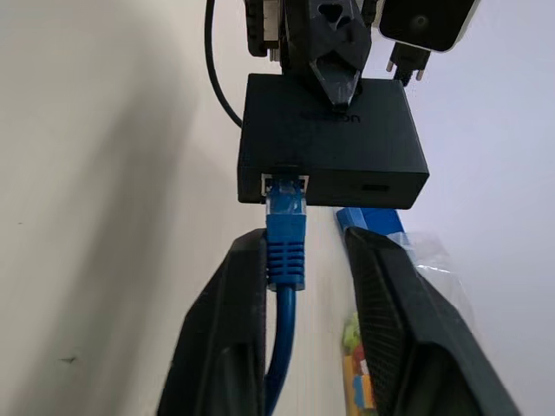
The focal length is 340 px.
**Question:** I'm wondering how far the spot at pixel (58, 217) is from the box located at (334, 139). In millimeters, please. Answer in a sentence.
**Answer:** Going straight from the box located at (334, 139) to the spot at pixel (58, 217) covers 99mm.

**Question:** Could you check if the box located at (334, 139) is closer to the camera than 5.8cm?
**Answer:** no

